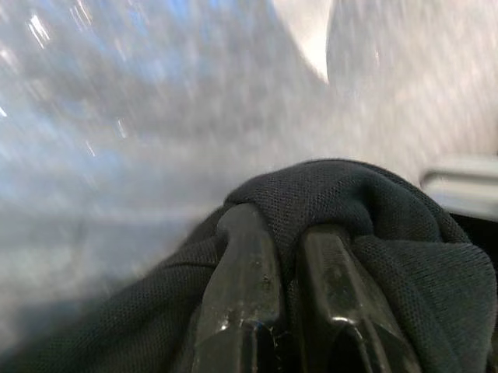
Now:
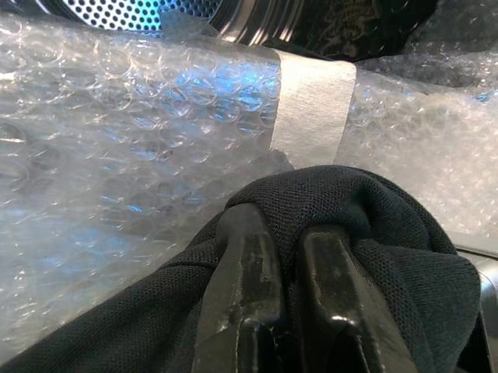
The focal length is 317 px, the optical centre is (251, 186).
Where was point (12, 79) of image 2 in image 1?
out of view
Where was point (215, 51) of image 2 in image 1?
out of view
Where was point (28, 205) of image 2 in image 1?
out of view
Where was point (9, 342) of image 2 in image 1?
out of view
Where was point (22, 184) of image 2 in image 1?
out of view
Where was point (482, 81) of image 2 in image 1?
out of view
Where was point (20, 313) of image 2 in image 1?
out of view
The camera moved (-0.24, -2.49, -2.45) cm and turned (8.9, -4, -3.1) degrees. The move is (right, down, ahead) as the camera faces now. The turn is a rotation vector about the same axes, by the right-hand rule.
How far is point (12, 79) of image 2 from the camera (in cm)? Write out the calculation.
Match in image 1: out of view, so can't triangulate
Depth ≈ 9.3 cm
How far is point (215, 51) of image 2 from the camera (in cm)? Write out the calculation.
Match in image 1: out of view, so can't triangulate
Depth ≈ 11.9 cm
